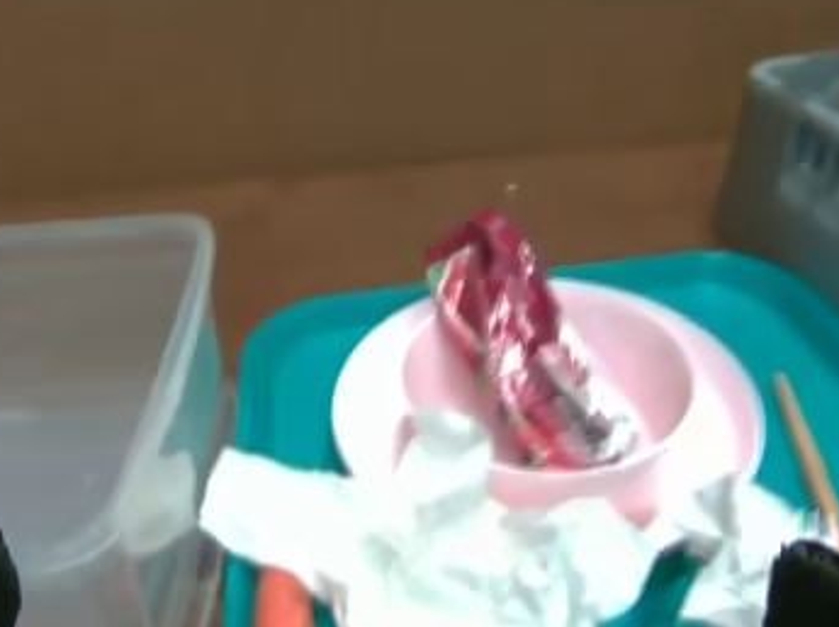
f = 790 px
(1) Relative to the camera, where is the red shiny snack wrapper? Axes are x right, y down, z forward; units are centimetres.
Solution: [4.5, 0.5, 34.8]
